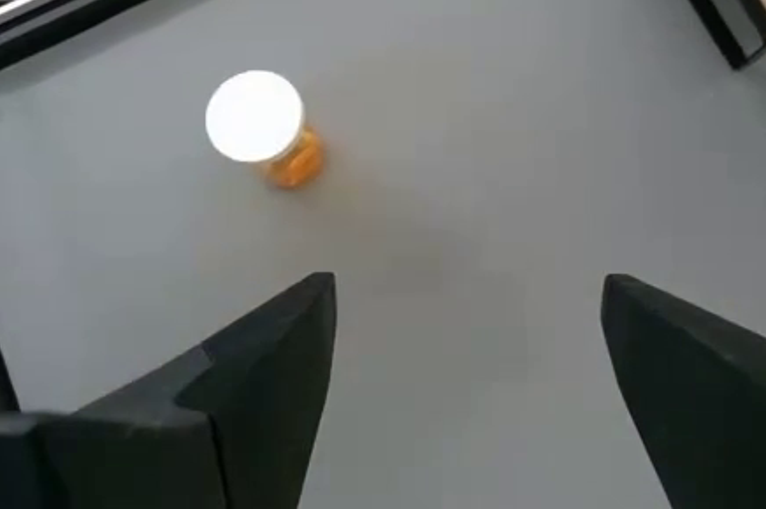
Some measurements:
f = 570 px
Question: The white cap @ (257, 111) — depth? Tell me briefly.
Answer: Approximately 26.1 cm.

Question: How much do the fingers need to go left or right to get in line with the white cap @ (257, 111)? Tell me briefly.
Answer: Estimate: 8.5 cm to the left.

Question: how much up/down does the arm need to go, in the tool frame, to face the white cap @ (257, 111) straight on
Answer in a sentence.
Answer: Offset is 0.4 cm up.

